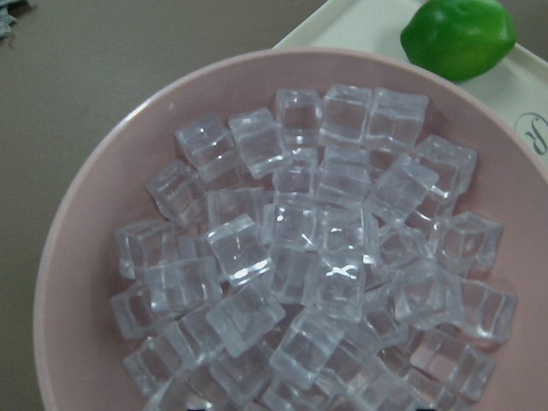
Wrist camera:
[request] How far off is the spot at pixel (286, 50) from whoever took this picture? Roughly is fine.
[reply] 175 millimetres
[request] How far from the camera would you say the ice @ (300, 256) is? Roughly is fine.
[reply] 180 millimetres
